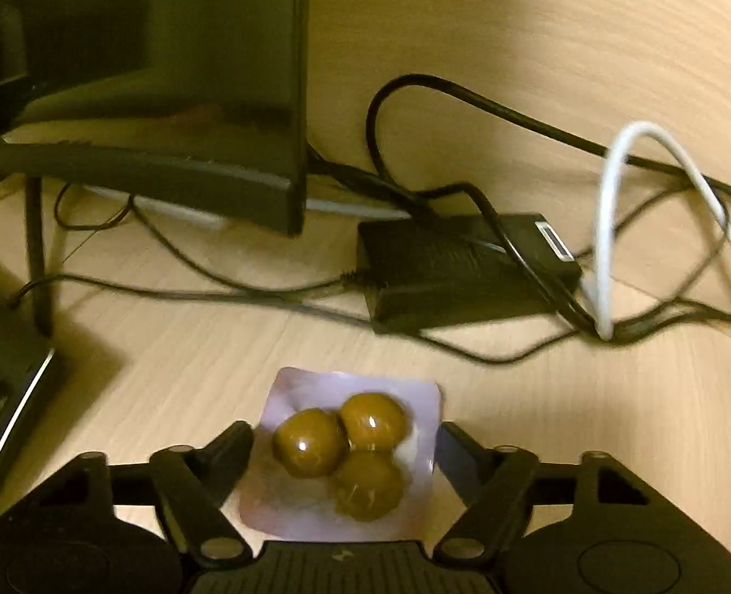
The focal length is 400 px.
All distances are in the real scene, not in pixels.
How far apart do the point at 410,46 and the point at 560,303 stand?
16.6 cm

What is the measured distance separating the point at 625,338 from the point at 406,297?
14.2cm

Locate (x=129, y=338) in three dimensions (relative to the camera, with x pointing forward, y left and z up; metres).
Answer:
(0.200, 0.130, -0.021)

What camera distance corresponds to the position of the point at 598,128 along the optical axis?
0.190 m

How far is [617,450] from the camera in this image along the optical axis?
169 mm

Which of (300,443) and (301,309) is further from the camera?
(301,309)

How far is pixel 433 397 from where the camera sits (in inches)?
7.05

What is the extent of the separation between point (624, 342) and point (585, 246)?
0.219ft

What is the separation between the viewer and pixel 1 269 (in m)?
0.232

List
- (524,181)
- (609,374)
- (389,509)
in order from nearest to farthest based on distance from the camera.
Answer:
1. (389,509)
2. (609,374)
3. (524,181)

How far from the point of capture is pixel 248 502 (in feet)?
0.417

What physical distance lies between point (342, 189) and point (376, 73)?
0.087 meters

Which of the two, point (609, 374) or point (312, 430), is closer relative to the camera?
point (312, 430)

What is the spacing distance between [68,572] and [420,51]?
261 mm

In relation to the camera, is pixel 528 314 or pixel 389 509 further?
pixel 528 314

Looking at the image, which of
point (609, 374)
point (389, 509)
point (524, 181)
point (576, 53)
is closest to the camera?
point (389, 509)

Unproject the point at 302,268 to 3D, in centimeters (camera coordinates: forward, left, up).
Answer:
(24.0, 3.7, 1.7)

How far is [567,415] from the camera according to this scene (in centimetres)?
18.3

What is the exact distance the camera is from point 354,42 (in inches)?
8.49

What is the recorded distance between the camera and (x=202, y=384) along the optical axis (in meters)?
0.184

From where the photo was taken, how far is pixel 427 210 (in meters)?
0.231

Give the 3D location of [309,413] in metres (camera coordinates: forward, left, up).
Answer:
(0.138, 0.019, -0.040)

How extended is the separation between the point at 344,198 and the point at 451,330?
0.394 feet
